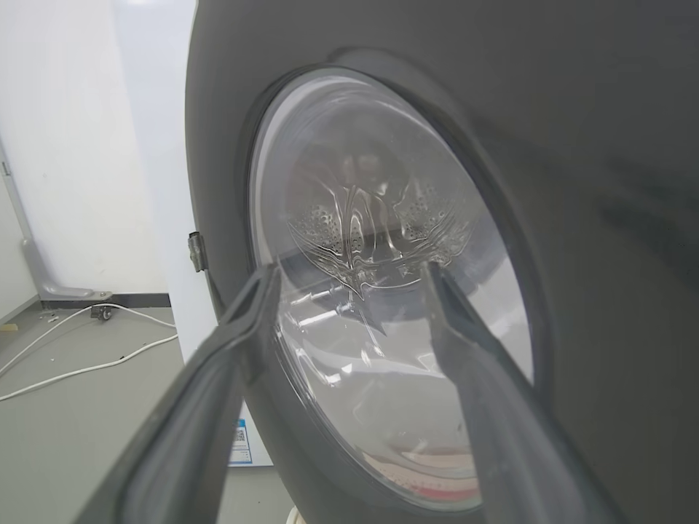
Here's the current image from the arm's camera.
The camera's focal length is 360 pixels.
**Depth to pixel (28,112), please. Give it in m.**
0.891 metres.

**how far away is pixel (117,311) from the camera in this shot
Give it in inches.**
44.8 inches.

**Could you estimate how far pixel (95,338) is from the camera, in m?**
1.021 metres.

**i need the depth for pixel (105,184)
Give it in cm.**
98.1 centimetres.

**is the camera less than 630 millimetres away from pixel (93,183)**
No.

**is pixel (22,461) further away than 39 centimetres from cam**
Yes.

